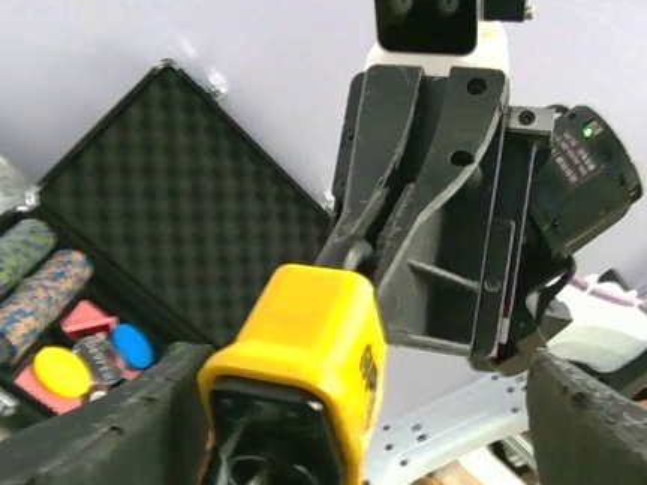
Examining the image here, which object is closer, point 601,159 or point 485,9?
point 485,9

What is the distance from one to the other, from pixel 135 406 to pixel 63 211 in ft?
2.054

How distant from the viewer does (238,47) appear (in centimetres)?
72.8

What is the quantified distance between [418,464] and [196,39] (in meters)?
0.503

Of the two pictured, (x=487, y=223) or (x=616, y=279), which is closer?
(x=487, y=223)

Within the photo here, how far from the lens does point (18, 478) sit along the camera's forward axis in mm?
74

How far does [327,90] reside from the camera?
74.1 cm

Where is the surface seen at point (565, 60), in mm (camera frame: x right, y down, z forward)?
(272, -203, 711)

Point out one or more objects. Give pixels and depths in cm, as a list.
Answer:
- padlock (303,348): 11.9 cm

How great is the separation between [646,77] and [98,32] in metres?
0.611

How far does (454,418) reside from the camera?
552 millimetres

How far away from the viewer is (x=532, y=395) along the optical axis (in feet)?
0.449

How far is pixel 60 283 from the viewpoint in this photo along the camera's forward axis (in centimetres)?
60.8

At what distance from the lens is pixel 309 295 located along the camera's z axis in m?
0.130

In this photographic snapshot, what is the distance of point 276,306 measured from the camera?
12.9 cm

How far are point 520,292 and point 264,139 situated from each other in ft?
1.610

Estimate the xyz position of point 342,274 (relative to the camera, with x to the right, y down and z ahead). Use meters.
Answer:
(0.004, 0.007, 0.136)

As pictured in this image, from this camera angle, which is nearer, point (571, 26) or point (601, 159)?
point (601, 159)
